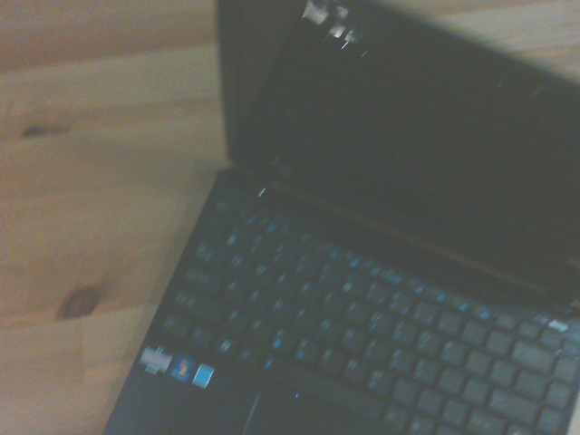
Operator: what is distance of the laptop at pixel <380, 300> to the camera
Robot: 415 millimeters
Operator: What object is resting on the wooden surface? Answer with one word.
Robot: Laptop
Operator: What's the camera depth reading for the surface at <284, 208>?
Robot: 431 millimeters
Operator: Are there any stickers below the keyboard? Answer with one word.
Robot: Yes
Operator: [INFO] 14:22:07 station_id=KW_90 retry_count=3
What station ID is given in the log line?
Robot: The station ID is KW_90.
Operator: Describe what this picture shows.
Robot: A blurry view from above shows an open black laptop with a dark screen resting on a light wooden surface with visible knots.
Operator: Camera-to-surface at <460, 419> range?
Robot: 394 millimeters
